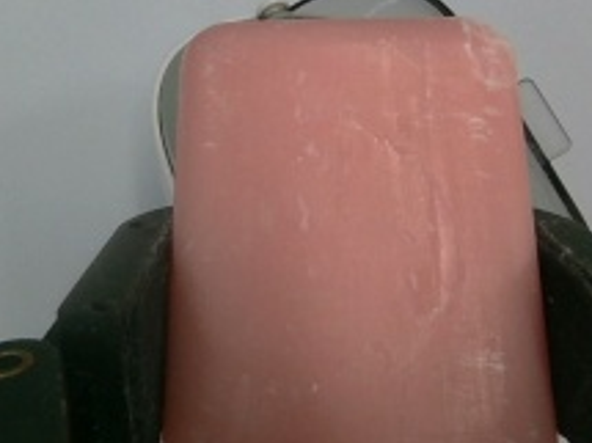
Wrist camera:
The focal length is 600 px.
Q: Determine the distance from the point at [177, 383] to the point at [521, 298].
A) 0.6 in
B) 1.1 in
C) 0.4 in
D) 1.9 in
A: D
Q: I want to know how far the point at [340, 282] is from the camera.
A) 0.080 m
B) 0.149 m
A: A
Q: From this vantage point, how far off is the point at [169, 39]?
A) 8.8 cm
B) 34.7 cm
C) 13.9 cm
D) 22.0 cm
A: D
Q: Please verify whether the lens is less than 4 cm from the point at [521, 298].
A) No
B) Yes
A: A
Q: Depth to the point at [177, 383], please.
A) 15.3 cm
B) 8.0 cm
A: B
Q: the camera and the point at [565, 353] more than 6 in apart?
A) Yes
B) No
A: B
